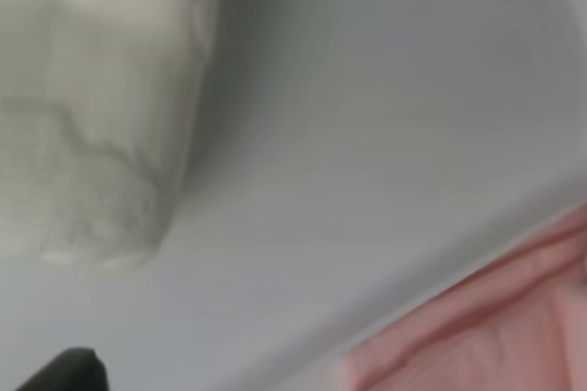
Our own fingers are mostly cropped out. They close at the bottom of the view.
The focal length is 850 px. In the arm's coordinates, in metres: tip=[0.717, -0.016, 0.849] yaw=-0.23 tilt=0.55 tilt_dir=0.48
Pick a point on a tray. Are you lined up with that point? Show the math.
Tray: at (453, 109)
Where the gripper would land: (181, 263)
Offset right in the picture ≈ 0.079 m
Offset up in the picture ≈ 0.040 m
Picture right, in the arm's axes = (cos(yaw), sin(yaw)) = (cos(-0.23), sin(-0.23)) = (0.974, -0.228)
Picture up, in the arm's axes = (-sin(yaw), cos(yaw)) = (0.228, 0.974)
Move = offset right × picture right + offset up × picture up = 0.079 × (0.974, -0.228) + 0.040 × (0.228, 0.974) = (0.086, 0.021) m
Target = tip + move = (0.717, -0.016) + (0.086, 0.021) = (0.803, 0.005) m
Distance to move = √(0.086² + 0.021²) = 0.089 m
Lined up (within 0.02 m)? 0.089 ≥ 0.02, so no
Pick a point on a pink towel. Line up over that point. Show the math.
Pink towel: at (525, 362)
Where the gripper would land: (181, 263)
Offset right in the picture ≈ 0.105 m
Offset up in the picture ≈ -0.037 m
Picture right, in the arm's axes = (cos(yaw), sin(yaw)) = (cos(-0.23), sin(-0.23)) = (0.974, -0.228)
Picture up, in the arm's axes = (-sin(yaw), cos(yaw)) = (0.228, 0.974)
Move = offset right × picture right + offset up × picture up = 0.105 × (0.974, -0.228) + (-0.037) × (0.228, 0.974) = (0.094, -0.060) m
Target = tip + move = (0.717, -0.016) + (0.094, -0.060) = (0.811, -0.076) m
Distance to move = √(0.094² + (-0.060)²) = 0.112 m
Lined up already (within 0.02 m)? 0.112 ≥ 0.02, so no
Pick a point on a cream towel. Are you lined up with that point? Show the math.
Cream towel: at (47, 37)
Where the gripper would land: (181, 263)
Offset right in the picture ≈ -0.038 m
Offset up in the picture ≈ 0.052 m
Picture right, in the arm's axes = (cos(yaw), sin(yaw)) = (cos(-0.23), sin(-0.23)) = (0.974, -0.228)
Picture up, in the arm's axes = (-sin(yaw), cos(yaw)) = (0.228, 0.974)
Move = offset right × picture right + offset up × picture up = -0.038 × (0.974, -0.228) + 0.052 × (0.228, 0.974) = (-0.025, 0.059) m
Target = tip + move = (0.717, -0.016) + (-0.025, 0.059) = (0.692, 0.043) m
Distance to move = √((-0.025)² + 0.059²) = 0.064 m
Lined up (within 0.02 m)? 0.064 ≥ 0.02, so no
